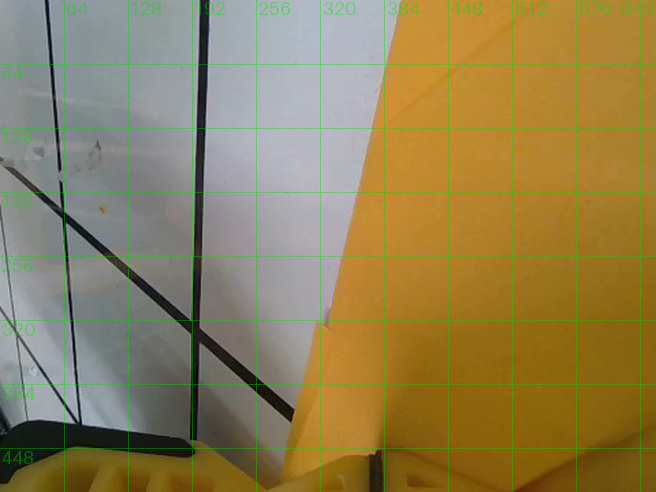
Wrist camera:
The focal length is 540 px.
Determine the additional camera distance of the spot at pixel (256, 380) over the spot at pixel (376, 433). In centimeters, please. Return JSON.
{"estimate_cm": 3.1}
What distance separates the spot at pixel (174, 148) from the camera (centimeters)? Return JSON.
{"estimate_cm": 13.5}
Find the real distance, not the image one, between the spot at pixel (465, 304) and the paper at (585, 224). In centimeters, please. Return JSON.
{"estimate_cm": 2.0}
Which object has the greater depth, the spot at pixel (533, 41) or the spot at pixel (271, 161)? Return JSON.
{"estimate": "spot at pixel (271, 161)"}
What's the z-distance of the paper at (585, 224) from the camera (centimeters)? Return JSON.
{"estimate_cm": 5.9}
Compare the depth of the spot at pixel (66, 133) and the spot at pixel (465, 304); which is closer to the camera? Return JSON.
{"estimate": "spot at pixel (465, 304)"}
